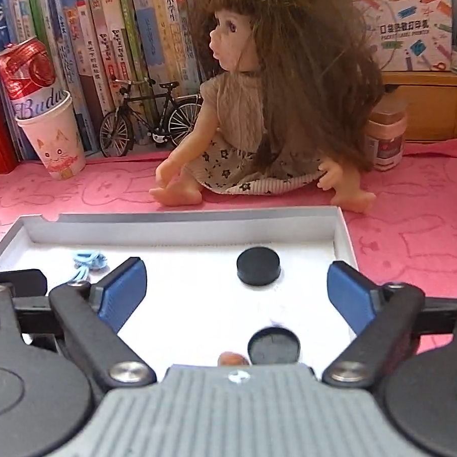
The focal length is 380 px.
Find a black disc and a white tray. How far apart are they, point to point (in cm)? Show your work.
Black disc: at (257, 263), depth: about 27.5 cm
White tray: at (195, 313), depth: about 25.2 cm
Difference in the image plane: about 5.5 cm
Depth difference = 27.5 - 25.2 = 2.3 cm
Straight-line distance = sqrt(difference in the image plane^2 + depth difference^2) = sqrt(5.5^2 + 2.3^2) = 6.0 cm
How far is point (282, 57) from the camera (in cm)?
28.1
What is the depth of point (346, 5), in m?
0.28
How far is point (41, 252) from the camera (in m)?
0.32
